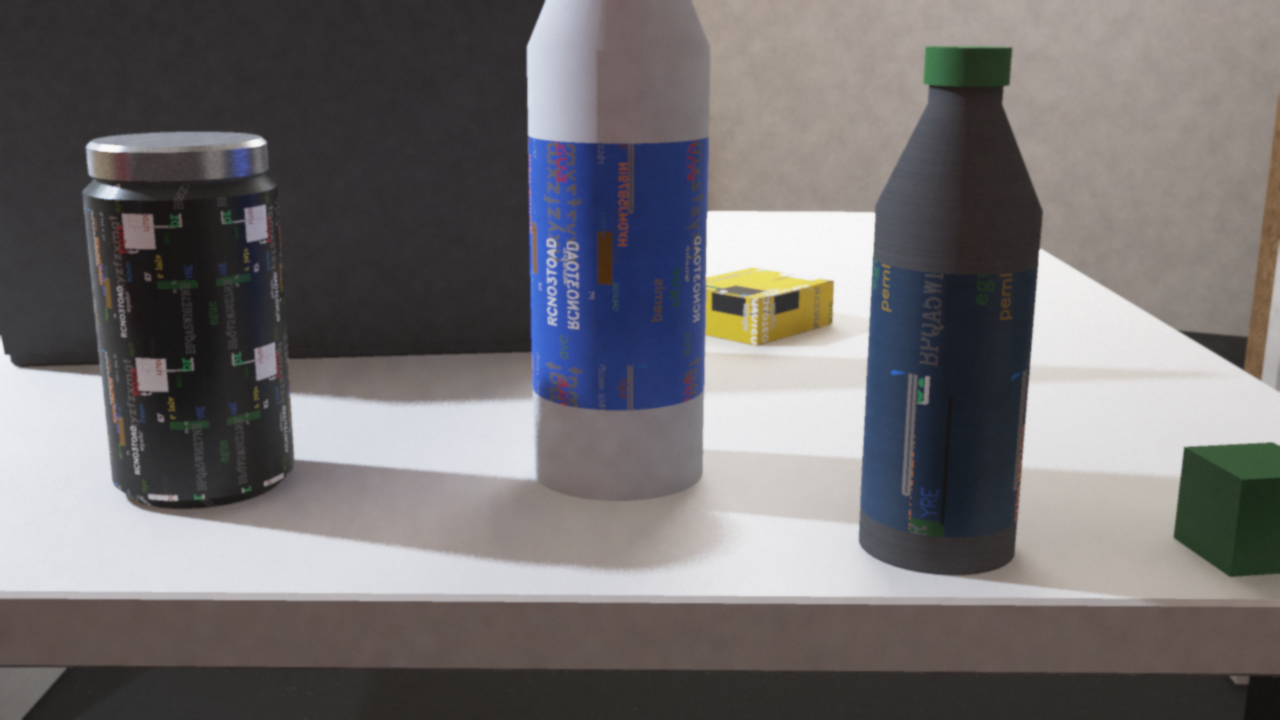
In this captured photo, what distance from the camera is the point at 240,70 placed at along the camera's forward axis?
27.82 inches

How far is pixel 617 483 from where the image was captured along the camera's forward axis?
0.56m

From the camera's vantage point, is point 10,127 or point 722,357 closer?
point 10,127

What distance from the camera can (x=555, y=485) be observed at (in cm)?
57.0

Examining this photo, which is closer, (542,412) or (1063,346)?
(542,412)

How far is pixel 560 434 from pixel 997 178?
0.21 meters

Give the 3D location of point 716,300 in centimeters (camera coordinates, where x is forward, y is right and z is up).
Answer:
(83.6, 4.8, 3.8)

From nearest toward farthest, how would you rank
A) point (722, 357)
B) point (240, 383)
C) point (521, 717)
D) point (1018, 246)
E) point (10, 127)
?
point (1018, 246)
point (240, 383)
point (10, 127)
point (722, 357)
point (521, 717)

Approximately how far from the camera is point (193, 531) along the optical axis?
525mm

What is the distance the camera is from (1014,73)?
3847mm

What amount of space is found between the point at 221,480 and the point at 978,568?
0.995ft

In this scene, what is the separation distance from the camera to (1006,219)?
0.46 meters

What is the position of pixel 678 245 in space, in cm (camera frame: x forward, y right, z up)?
(54.2, 1.6, 4.7)

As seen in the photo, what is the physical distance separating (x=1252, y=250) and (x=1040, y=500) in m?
3.52

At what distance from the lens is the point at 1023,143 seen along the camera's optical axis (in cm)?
388.2

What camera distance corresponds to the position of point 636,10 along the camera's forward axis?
51.6 cm

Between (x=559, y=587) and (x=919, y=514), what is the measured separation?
0.439 ft
